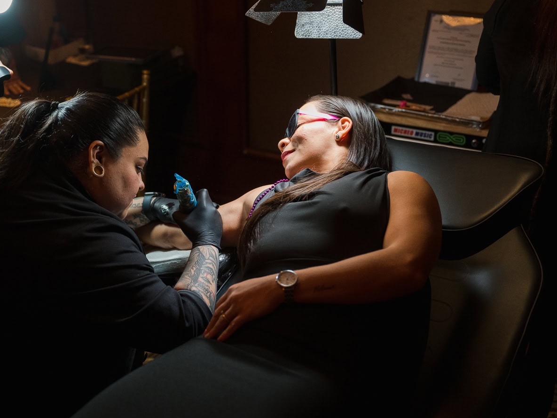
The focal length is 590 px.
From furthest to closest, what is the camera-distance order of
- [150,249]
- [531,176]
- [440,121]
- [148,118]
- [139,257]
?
[148,118], [440,121], [150,249], [531,176], [139,257]

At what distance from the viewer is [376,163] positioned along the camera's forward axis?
1688 millimetres

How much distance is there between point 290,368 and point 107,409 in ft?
1.12

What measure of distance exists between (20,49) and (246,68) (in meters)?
1.13

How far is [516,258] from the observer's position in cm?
153

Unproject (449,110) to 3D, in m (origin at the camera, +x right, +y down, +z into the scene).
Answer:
(0.66, -0.38, 2.30)

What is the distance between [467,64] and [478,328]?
1448 mm

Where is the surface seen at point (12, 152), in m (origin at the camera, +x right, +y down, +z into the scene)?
(-0.59, -0.13, 1.28)

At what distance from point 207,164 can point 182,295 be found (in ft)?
6.78

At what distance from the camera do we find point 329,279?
1.24 meters

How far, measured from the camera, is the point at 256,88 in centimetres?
307

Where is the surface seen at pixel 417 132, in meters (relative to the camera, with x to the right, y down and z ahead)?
(0.53, -0.29, 2.26)

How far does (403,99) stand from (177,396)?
1.79 metres

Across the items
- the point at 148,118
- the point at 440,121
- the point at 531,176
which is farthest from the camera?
the point at 148,118

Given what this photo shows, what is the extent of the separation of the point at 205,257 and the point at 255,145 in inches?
68.1

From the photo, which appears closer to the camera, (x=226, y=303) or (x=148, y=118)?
(x=226, y=303)

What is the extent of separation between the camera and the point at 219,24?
296cm

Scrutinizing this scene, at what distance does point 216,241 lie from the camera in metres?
1.64

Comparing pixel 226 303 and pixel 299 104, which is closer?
pixel 226 303

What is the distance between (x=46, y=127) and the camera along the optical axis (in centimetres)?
129

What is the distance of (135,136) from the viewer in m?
1.39

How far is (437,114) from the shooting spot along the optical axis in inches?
88.4

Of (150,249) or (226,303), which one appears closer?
(226,303)
